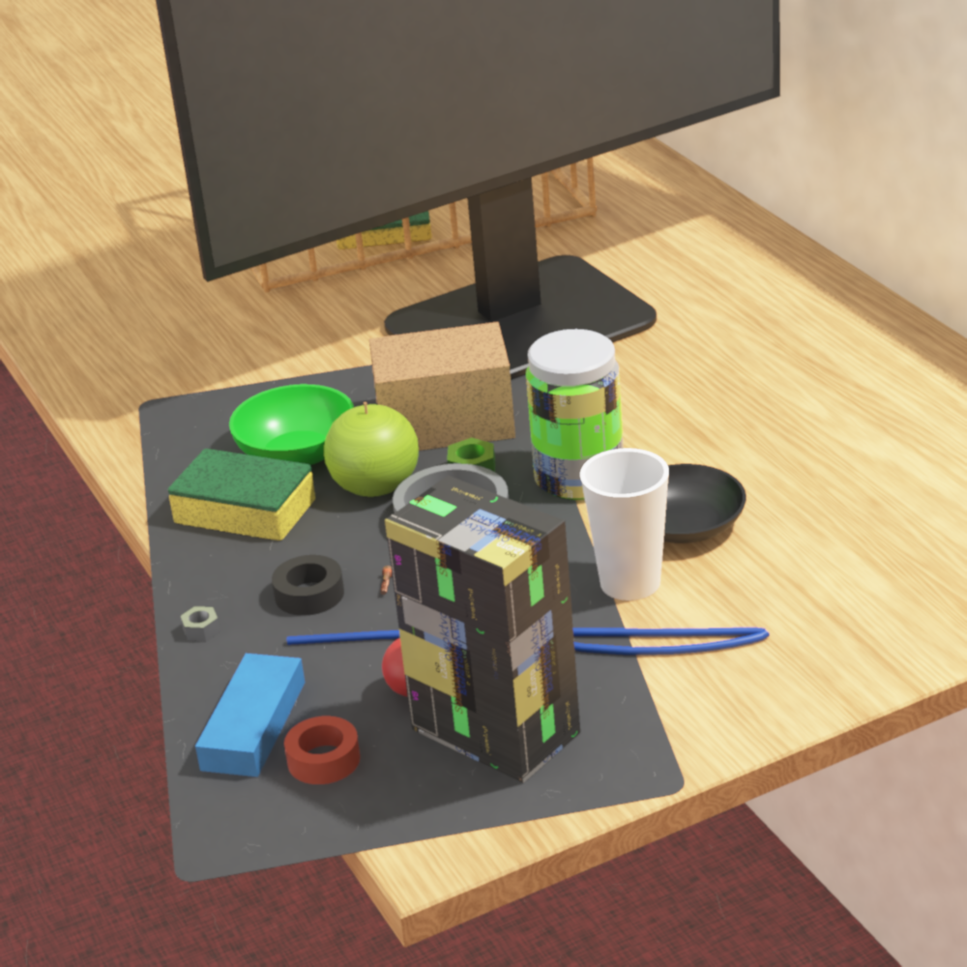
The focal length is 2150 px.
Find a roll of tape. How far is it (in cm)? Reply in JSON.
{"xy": [324, 763], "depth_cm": 148.4}
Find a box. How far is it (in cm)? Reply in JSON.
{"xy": [485, 626], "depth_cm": 141.9}
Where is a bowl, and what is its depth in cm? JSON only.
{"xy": [288, 423], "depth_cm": 188.8}
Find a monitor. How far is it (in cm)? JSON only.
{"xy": [443, 129], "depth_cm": 187.5}
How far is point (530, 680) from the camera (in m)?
1.444
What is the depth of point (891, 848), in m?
2.376
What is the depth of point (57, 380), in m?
2.005
